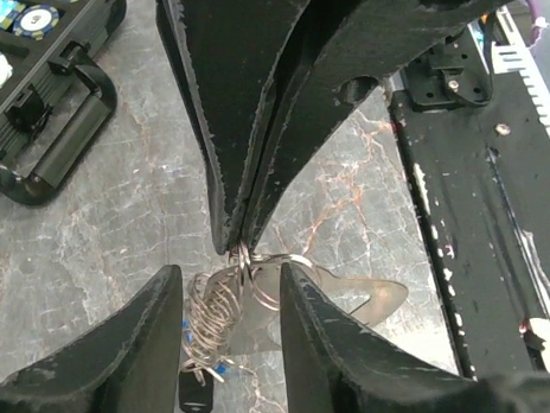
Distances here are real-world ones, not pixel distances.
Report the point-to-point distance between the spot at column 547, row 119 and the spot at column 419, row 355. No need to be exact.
9in
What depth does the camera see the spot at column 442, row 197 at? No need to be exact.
16in
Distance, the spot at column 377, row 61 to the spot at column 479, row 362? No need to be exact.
12in
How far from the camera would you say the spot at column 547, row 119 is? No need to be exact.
17in
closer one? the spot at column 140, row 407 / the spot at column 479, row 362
the spot at column 140, row 407
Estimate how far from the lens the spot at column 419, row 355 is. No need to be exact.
14in
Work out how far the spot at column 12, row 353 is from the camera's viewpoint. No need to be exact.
14in
